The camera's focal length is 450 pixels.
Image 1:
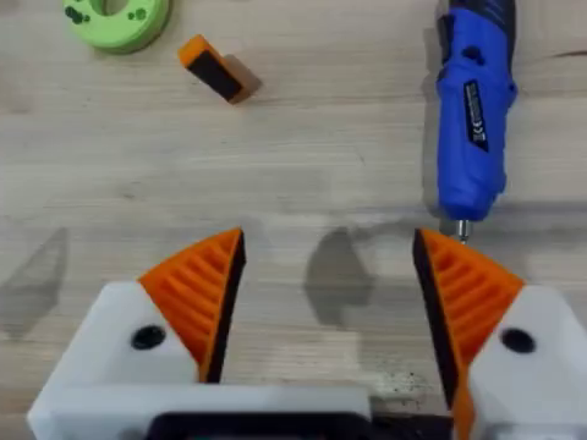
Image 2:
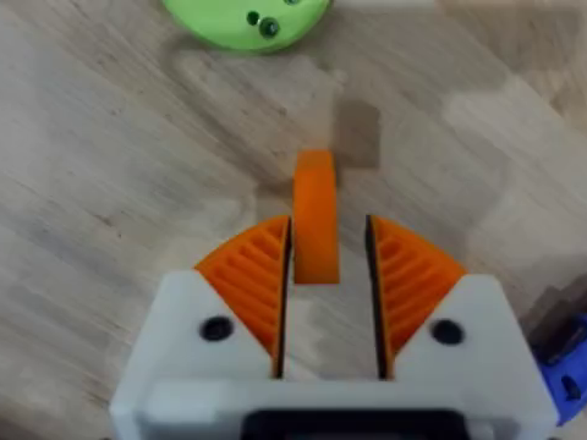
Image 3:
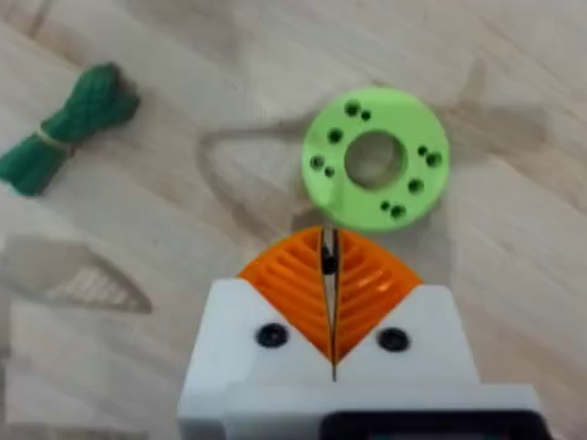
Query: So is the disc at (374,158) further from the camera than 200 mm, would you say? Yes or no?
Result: Yes
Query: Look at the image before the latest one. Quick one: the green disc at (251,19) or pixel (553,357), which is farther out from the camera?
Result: Probably pixel (553,357).
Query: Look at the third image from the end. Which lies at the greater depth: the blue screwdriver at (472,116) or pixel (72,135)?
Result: Pixel (72,135), by depth.
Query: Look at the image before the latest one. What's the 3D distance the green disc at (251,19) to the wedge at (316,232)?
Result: Estimated: 111 mm.
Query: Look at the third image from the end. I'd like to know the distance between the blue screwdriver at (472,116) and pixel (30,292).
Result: roughly 402 mm
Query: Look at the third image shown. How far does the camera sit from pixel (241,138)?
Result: That's 288 mm.
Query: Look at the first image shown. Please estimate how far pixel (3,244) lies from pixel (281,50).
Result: Close to 306 mm.
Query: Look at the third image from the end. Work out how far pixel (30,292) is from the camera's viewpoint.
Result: I'd say 417 mm.
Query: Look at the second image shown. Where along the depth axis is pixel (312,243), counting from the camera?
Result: Estimated at 196 mm.
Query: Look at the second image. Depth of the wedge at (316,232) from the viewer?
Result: Depth: 197 mm.
